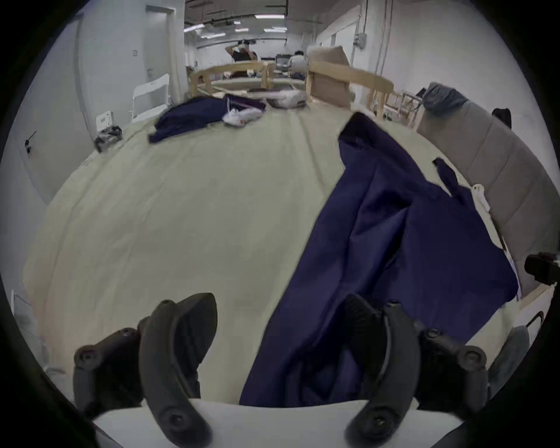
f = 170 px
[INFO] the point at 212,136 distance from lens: 0.342 metres.
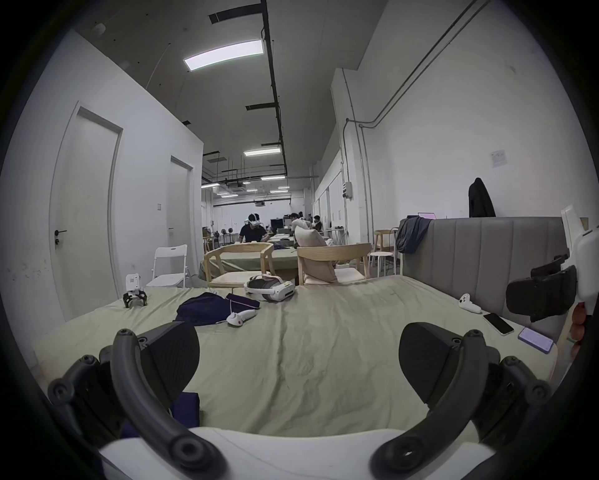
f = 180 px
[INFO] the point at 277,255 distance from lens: 2.265 metres.
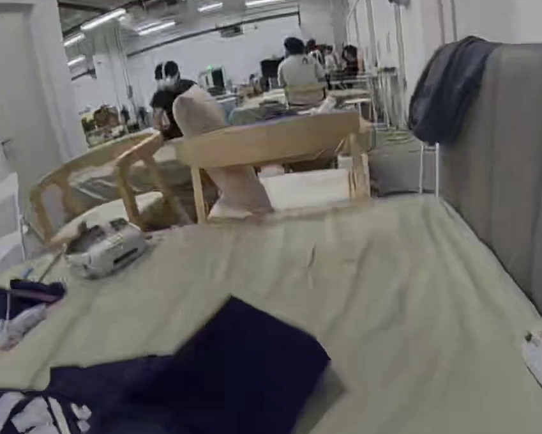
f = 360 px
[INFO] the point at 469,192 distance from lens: 0.571 metres.
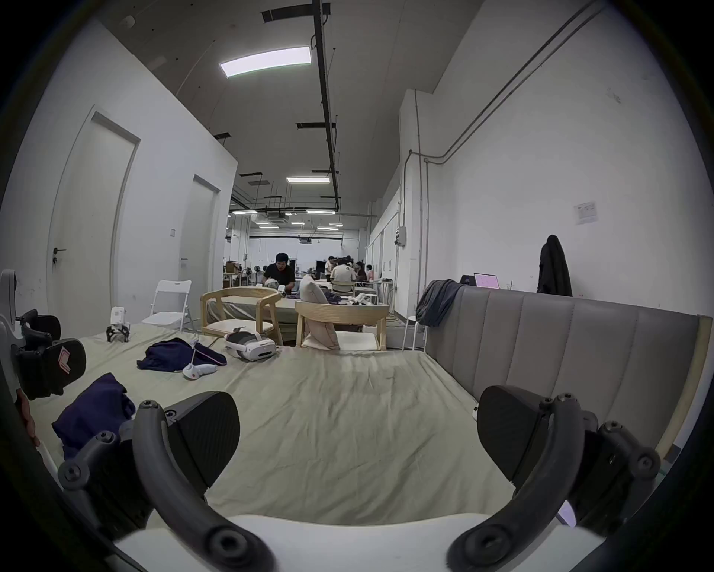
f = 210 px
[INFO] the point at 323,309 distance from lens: 1.033 metres.
